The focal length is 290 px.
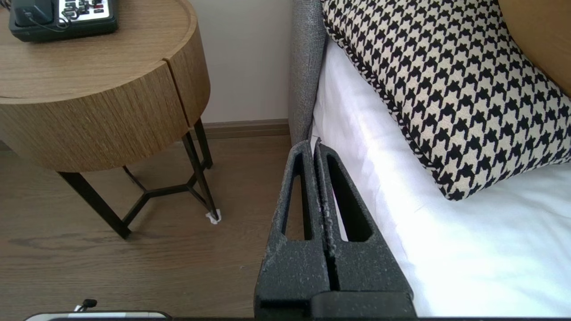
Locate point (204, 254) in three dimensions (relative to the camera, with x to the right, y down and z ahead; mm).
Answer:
(-233, 260, 816)

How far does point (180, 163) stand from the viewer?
40.09 inches

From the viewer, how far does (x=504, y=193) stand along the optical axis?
0.850ft

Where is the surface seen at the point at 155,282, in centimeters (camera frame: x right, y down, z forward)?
(-35.2, 32.2, 77.2)

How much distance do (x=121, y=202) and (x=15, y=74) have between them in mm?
612

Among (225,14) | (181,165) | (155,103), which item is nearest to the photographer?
(155,103)

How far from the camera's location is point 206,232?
85.9cm

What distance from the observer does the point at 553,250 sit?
0.227 m

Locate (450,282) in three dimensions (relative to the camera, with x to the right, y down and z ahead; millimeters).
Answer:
(121, 88, 211)

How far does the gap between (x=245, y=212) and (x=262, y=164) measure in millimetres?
198

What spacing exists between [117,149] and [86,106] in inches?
3.36

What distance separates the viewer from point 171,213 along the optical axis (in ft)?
2.953

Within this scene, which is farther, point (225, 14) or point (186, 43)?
point (225, 14)

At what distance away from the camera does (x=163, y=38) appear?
1.543 feet

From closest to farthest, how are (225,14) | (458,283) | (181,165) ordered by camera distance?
(458,283) < (225,14) < (181,165)

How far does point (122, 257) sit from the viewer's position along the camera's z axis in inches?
32.12

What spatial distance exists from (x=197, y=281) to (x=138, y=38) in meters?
0.606

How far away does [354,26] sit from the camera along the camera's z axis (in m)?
0.323

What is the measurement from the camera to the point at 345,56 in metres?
0.399

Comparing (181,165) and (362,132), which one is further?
(181,165)

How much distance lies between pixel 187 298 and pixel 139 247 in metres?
0.217

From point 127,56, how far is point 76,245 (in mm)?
672

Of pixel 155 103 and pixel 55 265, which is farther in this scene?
pixel 55 265
